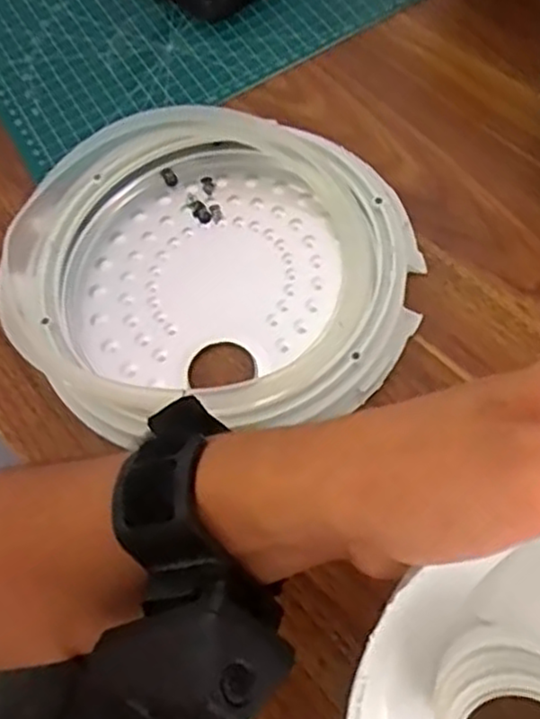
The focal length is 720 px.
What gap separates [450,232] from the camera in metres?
0.378

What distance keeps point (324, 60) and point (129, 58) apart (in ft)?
0.406

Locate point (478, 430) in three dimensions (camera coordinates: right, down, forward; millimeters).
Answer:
(53, 18, 181)

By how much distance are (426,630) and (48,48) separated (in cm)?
42.2

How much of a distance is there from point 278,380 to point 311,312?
0.175ft

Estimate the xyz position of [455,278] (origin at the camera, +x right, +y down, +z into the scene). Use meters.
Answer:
(0.096, -0.042, 0.365)

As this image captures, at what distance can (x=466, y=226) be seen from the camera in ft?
1.239

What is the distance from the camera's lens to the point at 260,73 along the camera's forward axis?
0.440 metres

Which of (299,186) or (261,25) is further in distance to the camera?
(261,25)

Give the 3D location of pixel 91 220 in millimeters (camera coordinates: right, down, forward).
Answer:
(-98, -77, 399)

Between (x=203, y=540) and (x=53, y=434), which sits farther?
(x=53, y=434)

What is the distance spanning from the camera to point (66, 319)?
37.5 centimetres

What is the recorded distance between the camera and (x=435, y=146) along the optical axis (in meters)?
0.407

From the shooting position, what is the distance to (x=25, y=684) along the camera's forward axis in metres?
0.458

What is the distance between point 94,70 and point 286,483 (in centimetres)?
35.5

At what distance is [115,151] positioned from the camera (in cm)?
39.9

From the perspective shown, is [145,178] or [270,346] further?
[145,178]

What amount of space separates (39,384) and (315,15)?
0.285 meters

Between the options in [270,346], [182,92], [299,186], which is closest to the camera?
[270,346]

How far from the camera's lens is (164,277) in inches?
15.26

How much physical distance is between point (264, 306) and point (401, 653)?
18.4 centimetres

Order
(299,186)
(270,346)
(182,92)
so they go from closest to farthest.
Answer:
(270,346), (299,186), (182,92)

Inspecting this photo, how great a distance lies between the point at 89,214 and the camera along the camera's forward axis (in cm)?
39.9
